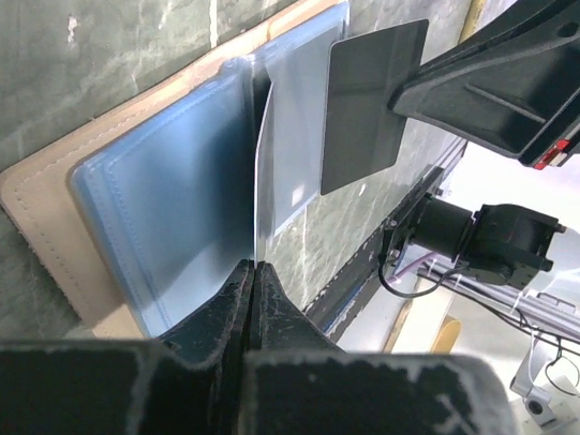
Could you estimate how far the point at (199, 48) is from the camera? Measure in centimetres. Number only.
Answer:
12.8
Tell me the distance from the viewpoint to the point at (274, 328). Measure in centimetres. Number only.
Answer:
8.7
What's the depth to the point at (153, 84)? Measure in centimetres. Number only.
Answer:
11.8
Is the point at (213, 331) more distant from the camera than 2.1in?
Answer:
Yes
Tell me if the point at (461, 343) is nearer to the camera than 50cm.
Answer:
No
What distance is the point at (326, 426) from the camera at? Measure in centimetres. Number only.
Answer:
3.0
